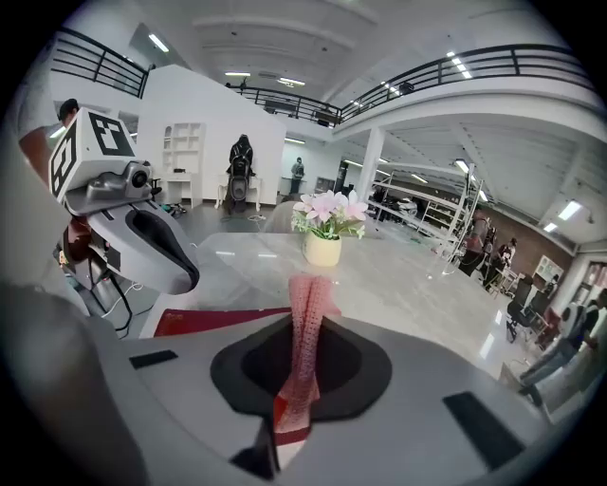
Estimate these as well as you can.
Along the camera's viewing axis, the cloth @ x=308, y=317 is 0.08 meters out.
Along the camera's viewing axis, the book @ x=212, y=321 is 0.15 meters out.
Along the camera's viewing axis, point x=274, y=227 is 0.74 meters out.
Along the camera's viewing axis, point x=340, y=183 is 4.91 meters out.
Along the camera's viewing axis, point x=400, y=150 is 3.48 meters out.
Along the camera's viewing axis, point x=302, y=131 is 3.85 meters out.
